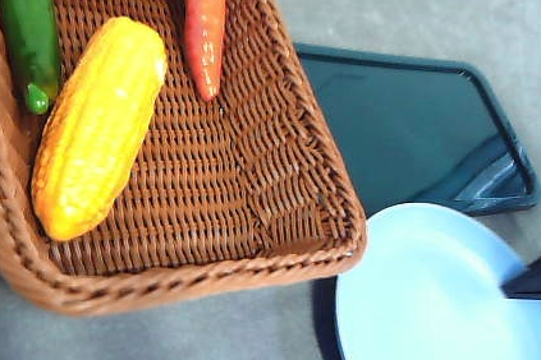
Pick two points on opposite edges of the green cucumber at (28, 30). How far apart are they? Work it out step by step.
Actual span ≈ 2.8 cm
Endpoints: (4, 35), (57, 26)
Apparent span = sqrt((57 - 4)^2 + (35 - 26)^2) = 54 px
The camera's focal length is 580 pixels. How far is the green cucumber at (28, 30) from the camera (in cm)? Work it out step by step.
Distance from the camera = focal length * actual span / apparent span = 580 * 2.8 / 54 = 30.1 cm
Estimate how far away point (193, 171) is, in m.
0.358
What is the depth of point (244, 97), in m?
0.381
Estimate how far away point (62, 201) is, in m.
0.273
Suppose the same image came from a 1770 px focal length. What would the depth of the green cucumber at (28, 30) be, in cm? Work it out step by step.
Distance from the camera = focal length * actual span / apparent span = 1770 * 2.8 / 54 = 91.8 cm
